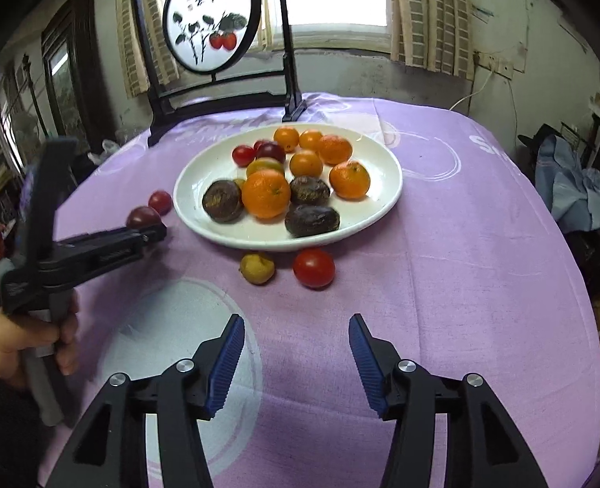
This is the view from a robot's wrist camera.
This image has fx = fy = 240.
> Camera distance of the plum at (143,217)? Roughly is fine.
About 20 centimetres
> Which has more distance from the camera: the cherry tomato at (161,201) or the red tomato at (314,267)?
The cherry tomato
> 32 centimetres: is the point at (465,102) farther than that from the camera?
Yep
> The point at (218,296) and the plate at (386,187): which one is nearer to the camera?
The point at (218,296)
> I'm checking: the yellow fruit at (257,267) further than 40 centimetres from the camera?
Nope
> How far is the point at (353,434) to the plum at (143,217)? Roughly is fine.
About 26 centimetres
> Say the depth of the point at (353,434). Roughly is fine.
About 11 centimetres
> Estimate the distance from the camera to the point at (233,59). Roughly is fine.
About 35 centimetres
